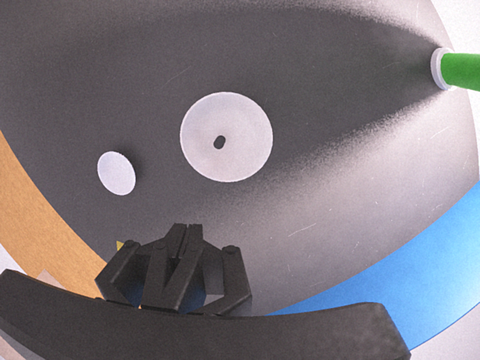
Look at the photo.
From the wrist camera, does the bowl at (116, 173) show up left or right of the gripper?
(a) left
(b) right
Answer: a
Does the bowl at (237, 132) lie left or right of the jaws?
(a) left
(b) right
Answer: b
Depth to the spot at (388, 120), please.
(a) 329 mm
(b) 225 mm
Answer: a
How far should the fingers shift up or down, in the wrist frame, to be in line with the bowl at (237, 132)?
Answer: 18 mm up
How much lateral travel brings the tool tip in line with the spot at (127, 189)?
(a) 196 mm to the right
(b) 196 mm to the left
Answer: b
How far forward, along the gripper's axis, is the cap at (219, 142) from the tips of the jaws?
(a) 109 mm
(b) 72 mm
(c) 163 mm
(d) 245 mm
Answer: d
how much to nudge the hand left or right for the spot at (350, 229)
(a) 280 mm to the right
(b) 280 mm to the left
Answer: a
